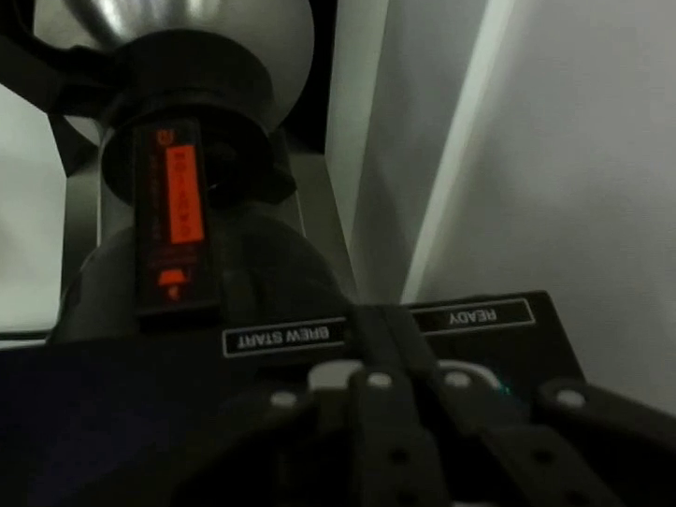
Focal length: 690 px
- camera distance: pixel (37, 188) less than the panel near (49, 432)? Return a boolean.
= false
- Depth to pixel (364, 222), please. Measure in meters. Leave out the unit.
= 0.689
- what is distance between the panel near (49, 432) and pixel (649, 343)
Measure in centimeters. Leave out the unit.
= 22.7
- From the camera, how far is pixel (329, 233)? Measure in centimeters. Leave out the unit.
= 51.3
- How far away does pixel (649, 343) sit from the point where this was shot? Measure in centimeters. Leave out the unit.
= 28.5
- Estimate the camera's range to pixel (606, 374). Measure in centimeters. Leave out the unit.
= 31.7
